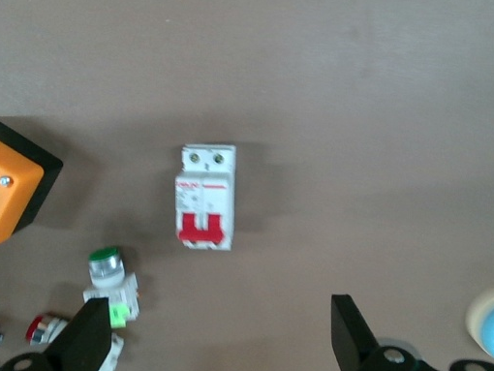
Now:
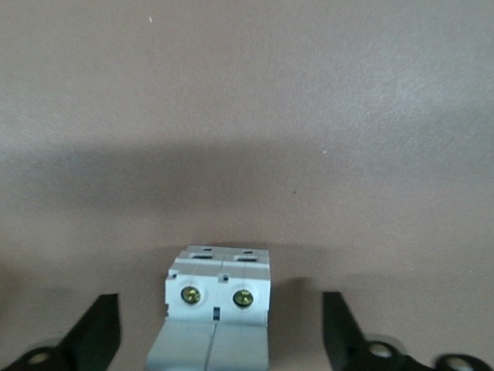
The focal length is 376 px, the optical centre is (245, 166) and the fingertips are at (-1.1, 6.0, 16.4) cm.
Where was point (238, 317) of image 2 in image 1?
[216, 168]
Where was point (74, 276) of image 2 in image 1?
[129, 160]
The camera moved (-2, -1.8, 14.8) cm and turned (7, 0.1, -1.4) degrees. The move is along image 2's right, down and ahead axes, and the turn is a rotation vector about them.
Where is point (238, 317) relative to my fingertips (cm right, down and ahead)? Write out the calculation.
In image 1: (216, 168)
Lens distortion: small
Without the rotation = (216, 168) rotated by (-7, -0.1, 1.4) degrees = (214, 213)
Shift in y = 213 - 317 = -104 px
Pixels from centre = 213 - 166 = 47 px
Depth = (focal length * move down - pixels from centre * move ahead) / shift = (376 * (-1.8) - 47 * 14.8) / (-104) = (-676.8 - 695.6) / (-104) = -1372.4 / (-104) = 13.2 cm
Right of the camera = (x - centre x) * depth / focal length = (238 - 245) * 13.2 / 376 = -0.2 cm
Down from the camera = (y - centre y) * depth / focal length = (317 - 166) * 13.2 / 376 = 5.3 cm
From the fingertips = (right, down, depth) - fingertips = (-0.2, 5.3, 13.2) - (-1.1, 6.0, 16.4) = (0.9, -0.7, -3.2) cm
Between the fingers? maybe
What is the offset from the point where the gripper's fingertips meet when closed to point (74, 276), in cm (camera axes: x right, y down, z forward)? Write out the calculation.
In image 1: (129, 160)
Lens distortion: small
Without the rotation = (129, 160) rotated by (-7, -0.1, 1.4) degrees = (127, 203)
Shift in y = 203 - 276 = -73 px
Pixels from centre = 203 - 166 = 37 px
Depth = (focal length * move down - pixels from centre * move ahead) / shift = (376 * (-1.8) - 37 * 14.8) / (-73) = (-676.8 - 547.6) / (-73) = -1224.4 / (-73) = 16.8 cm
Right of the camera = (x - centre x) * depth / focal length = (74 - 245) * 16.8 / 376 = -7.6 cm
Down from the camera = (y - centre y) * depth / focal length = (276 - 166) * 16.8 / 376 = 4.9 cm
From the fingertips = (right, down, depth) - fingertips = (-7.6, 4.9, 16.8) - (-1.1, 6.0, 16.4) = (-6.5, -1.1, 0.4) cm
Between the fingers? no
